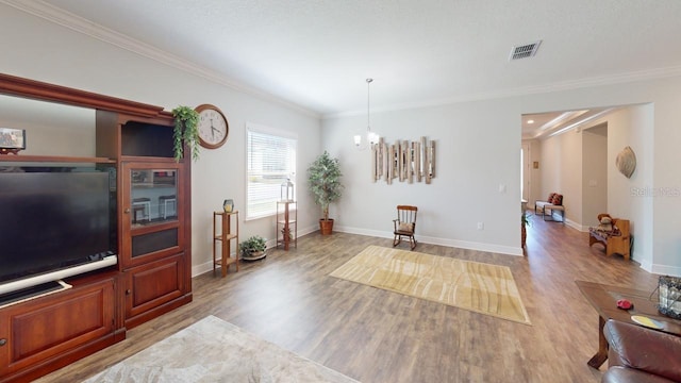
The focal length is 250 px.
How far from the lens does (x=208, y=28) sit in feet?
8.36

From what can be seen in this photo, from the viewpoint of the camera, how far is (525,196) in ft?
32.0

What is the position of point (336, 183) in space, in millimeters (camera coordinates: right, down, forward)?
(-87, -187, 5852)

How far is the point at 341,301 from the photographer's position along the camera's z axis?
2.85 m

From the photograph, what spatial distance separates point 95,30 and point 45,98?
1181mm

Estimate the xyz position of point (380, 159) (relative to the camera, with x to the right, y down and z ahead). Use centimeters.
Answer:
(90, -74, 565)

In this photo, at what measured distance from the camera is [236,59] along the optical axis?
323 cm

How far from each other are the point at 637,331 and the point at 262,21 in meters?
3.52

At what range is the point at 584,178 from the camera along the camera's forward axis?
6.34m

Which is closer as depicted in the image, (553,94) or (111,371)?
(111,371)

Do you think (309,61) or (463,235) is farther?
(463,235)

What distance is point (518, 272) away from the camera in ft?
12.0

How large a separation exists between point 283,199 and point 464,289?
3606 millimetres

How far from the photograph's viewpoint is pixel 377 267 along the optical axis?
12.6ft

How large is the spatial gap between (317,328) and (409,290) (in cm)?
130

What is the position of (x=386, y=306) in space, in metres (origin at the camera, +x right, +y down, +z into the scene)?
(0.51, 1.27, 2.75)

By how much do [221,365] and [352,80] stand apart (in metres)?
3.87

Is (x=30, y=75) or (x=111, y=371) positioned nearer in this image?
(x=111, y=371)

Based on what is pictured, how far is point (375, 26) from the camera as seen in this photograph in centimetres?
250

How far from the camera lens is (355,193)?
601cm

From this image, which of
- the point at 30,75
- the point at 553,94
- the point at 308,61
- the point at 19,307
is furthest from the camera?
the point at 553,94

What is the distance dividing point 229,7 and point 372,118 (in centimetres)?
385

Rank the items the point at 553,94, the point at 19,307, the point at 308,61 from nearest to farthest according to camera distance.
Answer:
the point at 19,307 → the point at 308,61 → the point at 553,94
